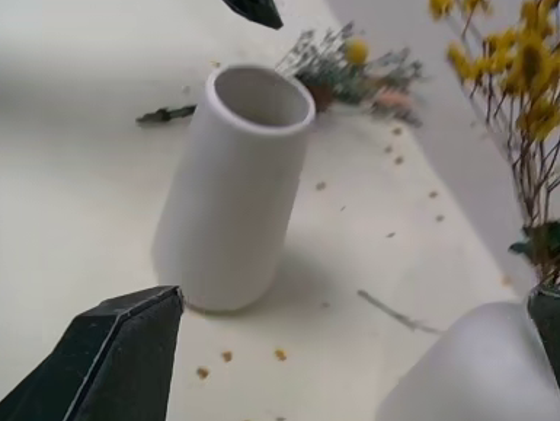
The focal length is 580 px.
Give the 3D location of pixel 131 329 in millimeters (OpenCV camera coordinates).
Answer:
(-20, 16, 78)

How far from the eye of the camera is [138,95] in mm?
477

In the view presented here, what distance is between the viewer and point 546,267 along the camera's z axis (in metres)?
0.236

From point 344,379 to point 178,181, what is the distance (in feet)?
0.519

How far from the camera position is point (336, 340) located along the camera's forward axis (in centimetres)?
37.3

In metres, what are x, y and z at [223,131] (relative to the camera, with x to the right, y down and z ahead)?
(-0.026, -0.036, 0.273)

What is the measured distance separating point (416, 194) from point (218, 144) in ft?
0.870

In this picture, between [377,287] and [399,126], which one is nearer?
[377,287]

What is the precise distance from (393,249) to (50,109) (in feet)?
0.907

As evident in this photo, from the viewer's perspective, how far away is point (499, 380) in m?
0.249

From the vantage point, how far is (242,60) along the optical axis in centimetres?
55.2

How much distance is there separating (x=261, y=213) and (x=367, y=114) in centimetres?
28.4

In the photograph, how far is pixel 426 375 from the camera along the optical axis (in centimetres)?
29.2

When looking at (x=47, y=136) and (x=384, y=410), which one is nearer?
(x=384, y=410)

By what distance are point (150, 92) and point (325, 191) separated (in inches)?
6.45

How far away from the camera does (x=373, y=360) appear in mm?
370

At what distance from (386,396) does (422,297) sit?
0.096m

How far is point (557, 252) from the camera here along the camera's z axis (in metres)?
0.233

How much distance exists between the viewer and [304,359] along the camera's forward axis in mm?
357

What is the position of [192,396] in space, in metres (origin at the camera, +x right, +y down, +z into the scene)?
(-0.049, 0.104, 0.321)

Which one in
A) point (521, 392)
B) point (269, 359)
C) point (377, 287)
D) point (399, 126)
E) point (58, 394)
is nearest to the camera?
point (58, 394)

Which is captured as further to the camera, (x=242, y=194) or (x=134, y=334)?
(x=242, y=194)

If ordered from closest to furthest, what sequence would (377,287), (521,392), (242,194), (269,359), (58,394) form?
1. (58,394)
2. (521,392)
3. (242,194)
4. (269,359)
5. (377,287)
